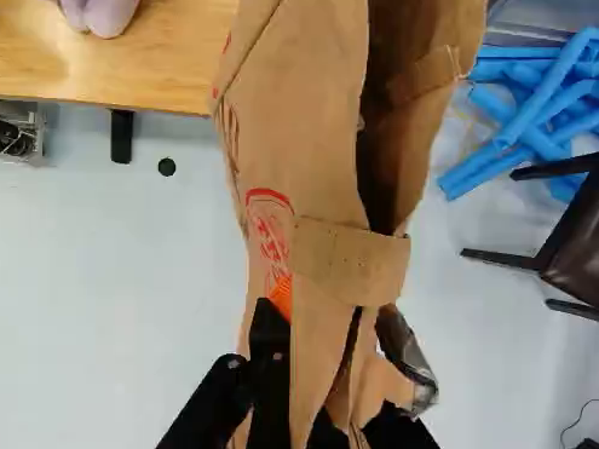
Relative to the camera, point (524, 45) sits at a depth of 115.6 cm.
The distance between the lens and point (15, 104) is 99.9 cm.
Point (569, 320) appears at a camera distance of 121.2 cm.
The camera is separated from point (589, 442) by 118.3 cm.
By my estimate, point (124, 347) is 119.8 cm from the camera.
Measured from the camera, point (88, 208) is 119.3 cm away.
